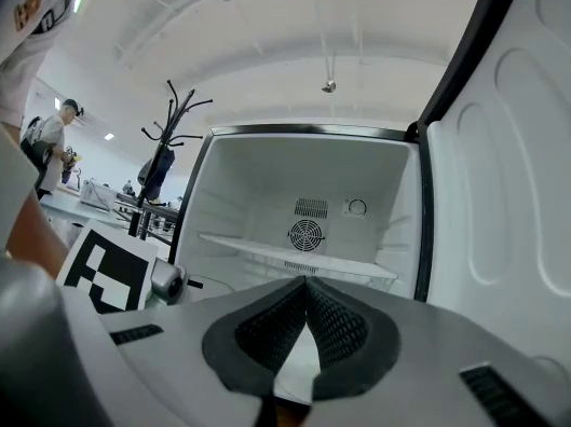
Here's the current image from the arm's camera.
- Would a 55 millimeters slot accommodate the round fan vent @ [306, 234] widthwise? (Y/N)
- N.
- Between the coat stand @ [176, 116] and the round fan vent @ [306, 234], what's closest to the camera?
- Going with the round fan vent.
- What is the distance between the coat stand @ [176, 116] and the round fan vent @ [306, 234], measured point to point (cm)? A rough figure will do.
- The distance is about 123 centimeters.
